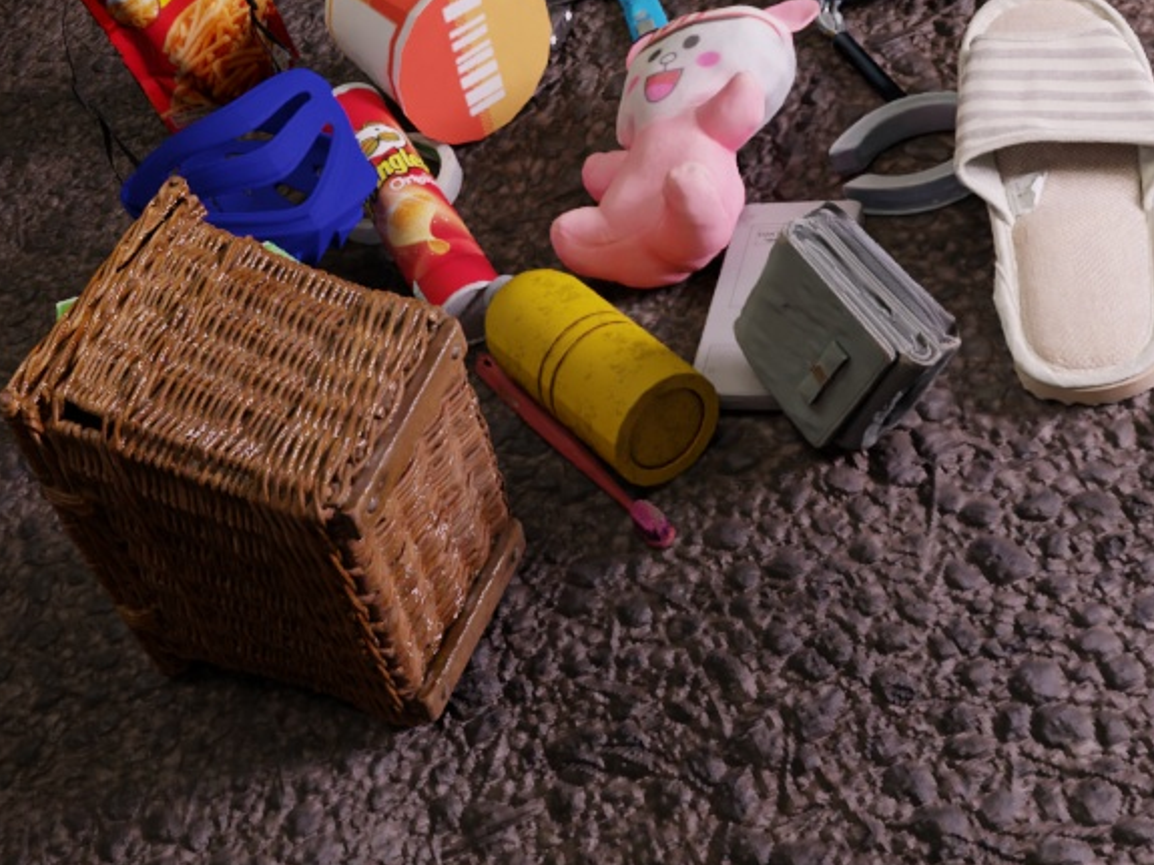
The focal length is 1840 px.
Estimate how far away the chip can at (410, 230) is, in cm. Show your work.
Edges: (335, 96), (484, 320)
Actual span across the line of sight: about 17.2 cm
Apparent span = sqrt((484 - 335)^2 + (320 - 96)^2) = 269 px
Depth = focal length * actual span / apparent span = 1840 * 17.2 / 269 = 117.7 cm
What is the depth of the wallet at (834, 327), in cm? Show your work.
Edges: (771, 250), (921, 397)
Actual span across the line of sight: about 10.6 cm
Apparent span = sqrt((921 - 771)^2 + (397 - 250)^2) = 210 px
Depth = focal length * actual span / apparent span = 1840 * 10.6 / 210 = 92.9 cm
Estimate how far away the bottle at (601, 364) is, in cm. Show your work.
Edges: (499, 286), (699, 459)
Actual span across the line of sight: about 14.9 cm
Apparent span = sqrt((699 - 499)^2 + (459 - 286)^2) = 264 px
Depth = focal length * actual span / apparent span = 1840 * 14.9 / 264 = 103.8 cm
